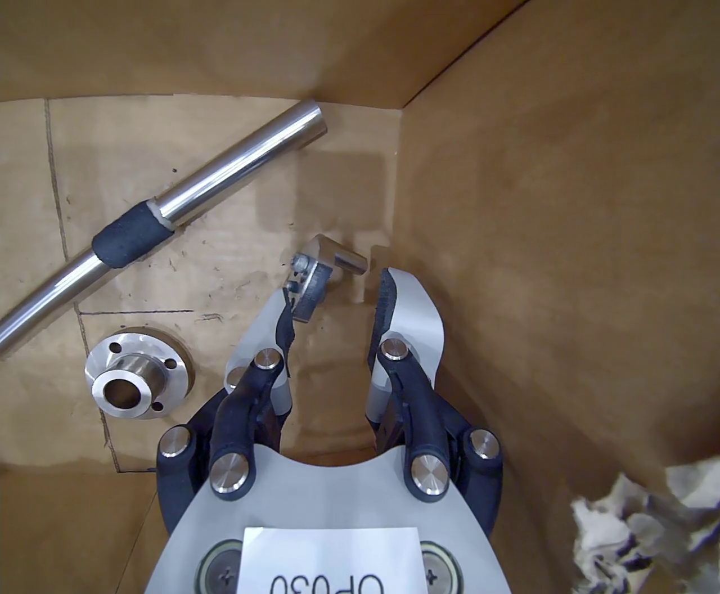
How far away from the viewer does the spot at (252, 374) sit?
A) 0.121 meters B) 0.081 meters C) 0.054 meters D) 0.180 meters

B

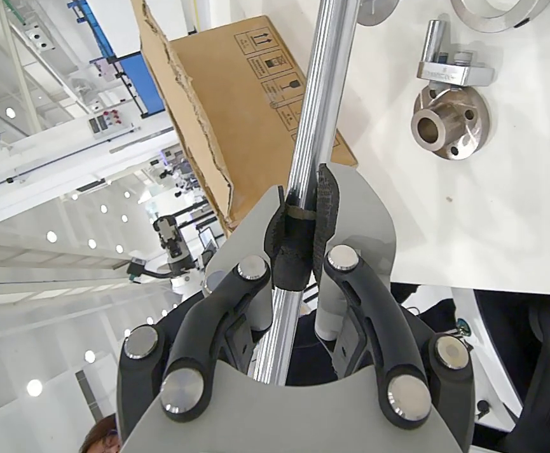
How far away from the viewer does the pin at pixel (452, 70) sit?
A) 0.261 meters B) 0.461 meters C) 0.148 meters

C

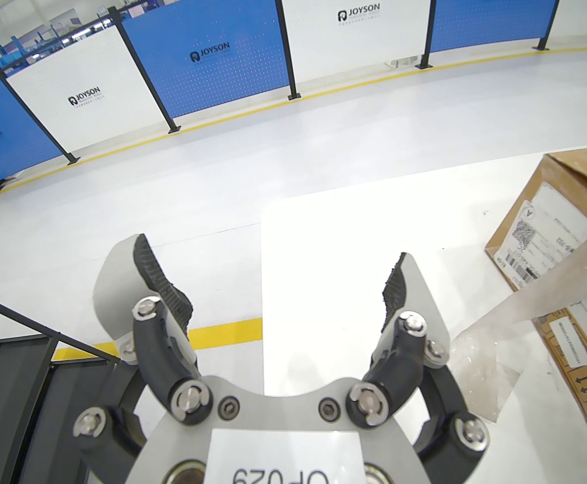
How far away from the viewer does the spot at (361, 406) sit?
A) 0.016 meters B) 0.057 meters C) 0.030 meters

B

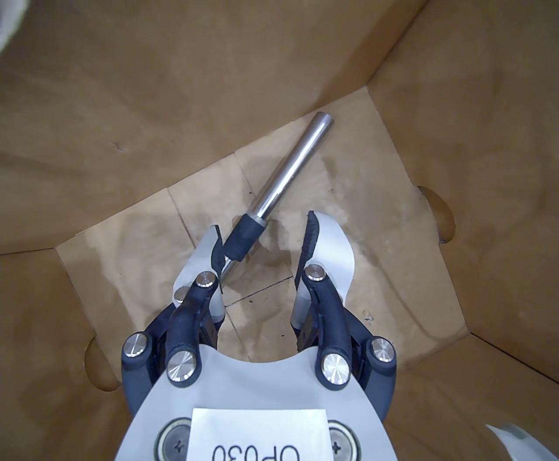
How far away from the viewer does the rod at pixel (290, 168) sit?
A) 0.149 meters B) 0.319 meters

A

